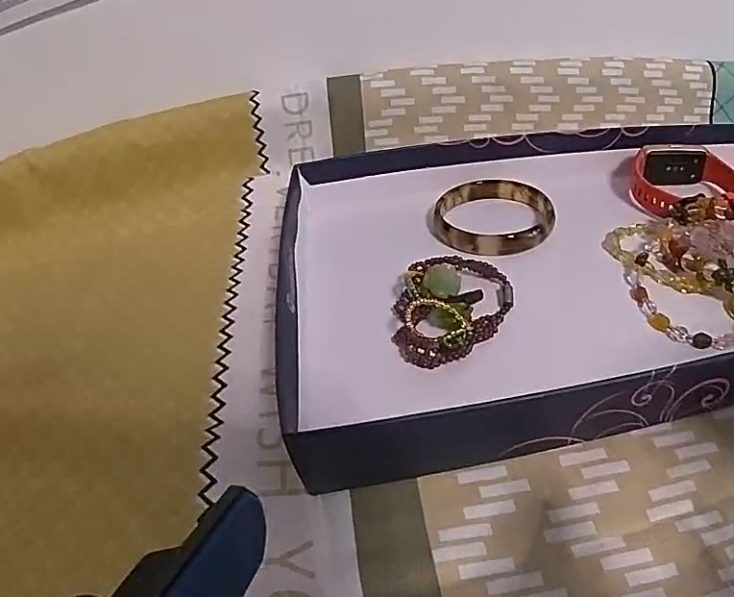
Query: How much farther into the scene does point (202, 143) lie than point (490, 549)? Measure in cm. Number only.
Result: 23
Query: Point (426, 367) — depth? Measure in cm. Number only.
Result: 22
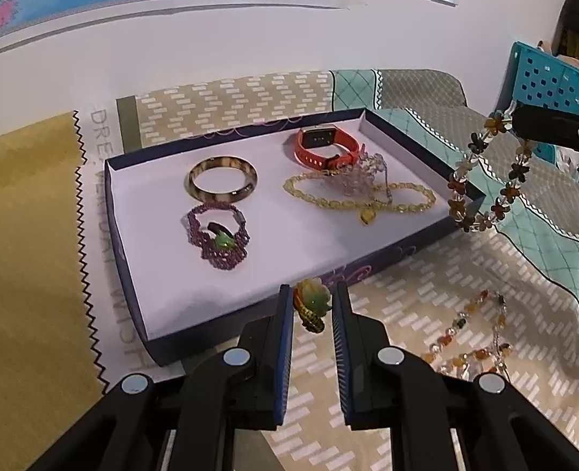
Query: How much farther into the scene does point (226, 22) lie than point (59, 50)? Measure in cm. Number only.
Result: 8
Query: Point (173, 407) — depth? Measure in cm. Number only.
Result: 7
